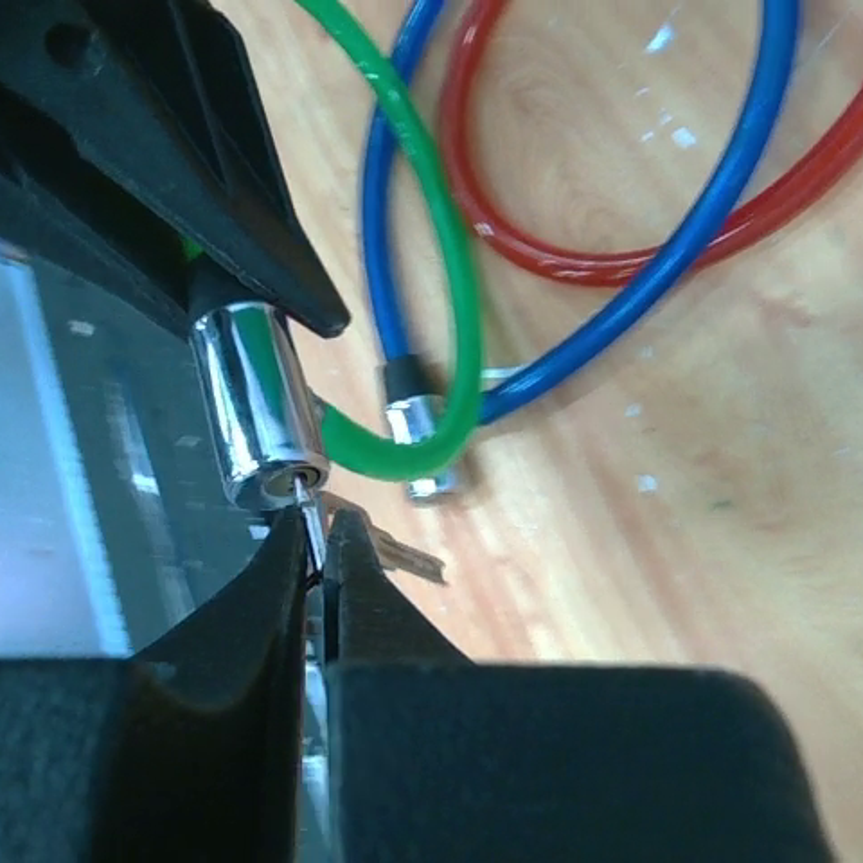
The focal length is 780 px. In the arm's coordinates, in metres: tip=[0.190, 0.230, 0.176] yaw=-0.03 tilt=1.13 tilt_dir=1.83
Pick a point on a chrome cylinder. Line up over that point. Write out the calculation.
Chrome cylinder: at (266, 435)
Going straight down, the gripper lands at: (573, 548)
Error right in the image ≈ -0.010 m
Error up in the image ≈ 0.018 m
Image right, in the arm's axes = (cos(yaw), sin(yaw)) = (cos(-0.03), sin(-0.03)) = (1.000, -0.030)
Image up, in the arm's axes = (-sin(yaw), cos(yaw)) = (0.030, 1.000)
Move = error right × image right + error up × image up = -0.010 × (1.000, -0.030) + 0.018 × (0.030, 1.000) = (-0.009, 0.018) m
Target = tip + move = (0.190, 0.230) + (-0.009, 0.018) = (0.181, 0.248) m
Length of the move = √((-0.009)² + 0.018²) = 0.02012 m
Lined up to begin with (within 0.02 m)? 0.02012 ≥ 0.02, so no
